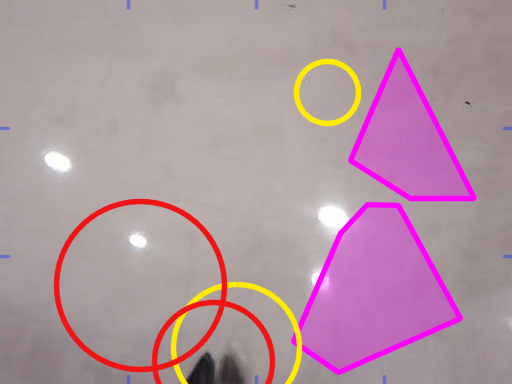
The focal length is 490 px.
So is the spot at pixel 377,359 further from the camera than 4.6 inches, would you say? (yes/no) Yes.
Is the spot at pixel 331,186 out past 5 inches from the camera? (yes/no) Yes.
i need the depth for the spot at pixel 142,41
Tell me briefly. The spot at pixel 142,41 sits about 15.3 inches away.
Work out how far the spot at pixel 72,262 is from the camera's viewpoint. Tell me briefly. 12.4 inches, roughly.
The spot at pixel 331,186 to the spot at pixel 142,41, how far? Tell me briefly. approx 7.6 inches
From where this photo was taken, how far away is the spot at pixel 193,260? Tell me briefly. It's 12.2 inches away.
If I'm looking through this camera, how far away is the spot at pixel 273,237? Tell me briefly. Estimated at 12.4 inches.
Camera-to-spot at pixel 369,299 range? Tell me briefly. Approximately 11.6 inches.
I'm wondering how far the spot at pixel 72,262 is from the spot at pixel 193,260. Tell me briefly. 3.1 inches
